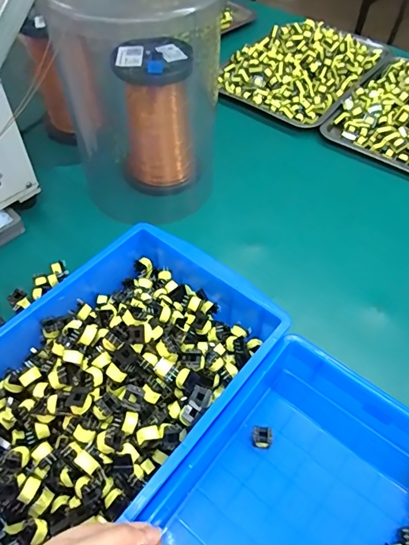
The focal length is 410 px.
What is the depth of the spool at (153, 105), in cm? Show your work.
Opposite edges: (153, 37), (158, 193)
Real span ≈ 24.5 cm
Span in pixels = √((158 - 153)² + (193 - 37)²) = 156 px
Depth = focal length · real span / span in pixels = 410 · 24.5 / 156 = 64.4 cm
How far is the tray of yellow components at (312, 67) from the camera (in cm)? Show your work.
Opposite edges: (219, 88), (387, 52)
Real span ≈ 37.2 cm
Span in pixels = √((387 - 219)² + (88 - 52)²) = 172 px
Depth = focal length · real span / span in pixels = 410 · 37.2 / 172 = 88.7 cm
